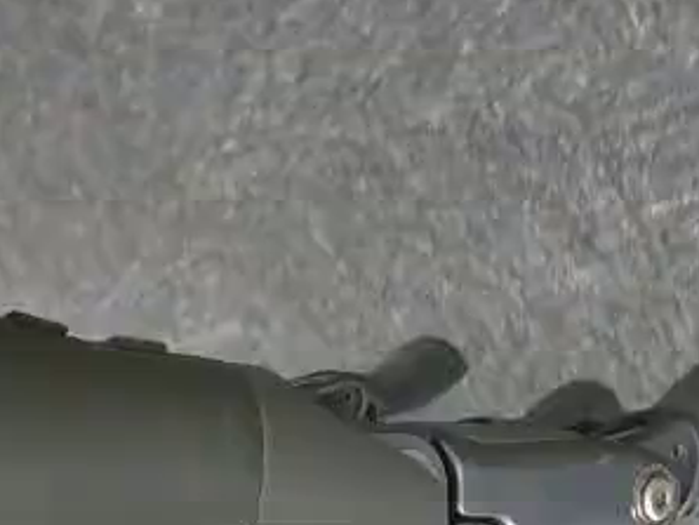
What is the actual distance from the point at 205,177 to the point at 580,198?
37.2 cm

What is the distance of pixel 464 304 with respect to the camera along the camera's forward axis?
828mm

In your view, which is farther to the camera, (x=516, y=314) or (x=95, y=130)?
(x=95, y=130)

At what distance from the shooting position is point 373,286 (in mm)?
881

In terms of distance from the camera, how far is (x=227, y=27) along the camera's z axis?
84.5 cm

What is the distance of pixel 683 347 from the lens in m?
0.71

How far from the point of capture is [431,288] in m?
0.84

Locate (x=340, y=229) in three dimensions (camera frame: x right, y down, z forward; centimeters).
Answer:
(-0.4, -2.7, 87.5)

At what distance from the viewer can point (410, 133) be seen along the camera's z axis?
2.559 feet

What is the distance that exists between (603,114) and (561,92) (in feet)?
0.11

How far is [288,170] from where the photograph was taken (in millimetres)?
879

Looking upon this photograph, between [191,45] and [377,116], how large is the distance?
18.4 cm

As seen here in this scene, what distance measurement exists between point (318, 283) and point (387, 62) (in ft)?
0.78

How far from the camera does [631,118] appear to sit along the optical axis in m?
0.66

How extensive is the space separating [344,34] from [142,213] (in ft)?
1.12

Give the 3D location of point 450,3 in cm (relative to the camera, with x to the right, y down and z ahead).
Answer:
(7.2, -17.8, 70.5)

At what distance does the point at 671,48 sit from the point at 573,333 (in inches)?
9.68

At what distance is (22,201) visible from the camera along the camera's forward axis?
1.15 metres

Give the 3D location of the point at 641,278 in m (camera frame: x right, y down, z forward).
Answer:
(0.210, 0.012, 0.709)
